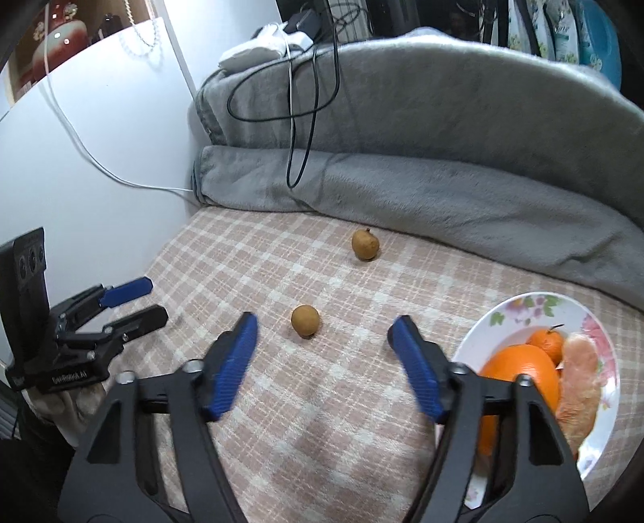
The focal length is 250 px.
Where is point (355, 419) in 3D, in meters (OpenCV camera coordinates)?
(0.023, 0.122, 0.154)

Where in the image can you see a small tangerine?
(547, 343)

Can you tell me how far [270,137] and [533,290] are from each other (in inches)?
15.41

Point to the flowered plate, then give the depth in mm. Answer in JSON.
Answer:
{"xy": [478, 329], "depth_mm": 145}

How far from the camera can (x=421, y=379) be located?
0.073 metres

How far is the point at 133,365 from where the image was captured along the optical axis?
0.214 m

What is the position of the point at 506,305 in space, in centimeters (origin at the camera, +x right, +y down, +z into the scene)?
(13.9, 3.9, 14.8)

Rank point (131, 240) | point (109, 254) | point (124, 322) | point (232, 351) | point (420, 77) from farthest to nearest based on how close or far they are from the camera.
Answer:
point (131, 240)
point (109, 254)
point (420, 77)
point (124, 322)
point (232, 351)

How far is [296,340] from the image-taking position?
0.692ft

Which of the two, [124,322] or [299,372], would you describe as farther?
[299,372]

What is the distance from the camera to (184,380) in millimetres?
63

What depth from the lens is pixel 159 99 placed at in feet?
0.965

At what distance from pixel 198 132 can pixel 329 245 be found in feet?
1.131

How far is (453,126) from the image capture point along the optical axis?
19.9 centimetres

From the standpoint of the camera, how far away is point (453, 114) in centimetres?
18.8

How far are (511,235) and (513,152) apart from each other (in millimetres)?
84

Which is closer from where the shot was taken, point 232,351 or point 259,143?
point 232,351

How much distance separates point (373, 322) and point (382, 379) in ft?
0.170

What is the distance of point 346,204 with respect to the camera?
287mm
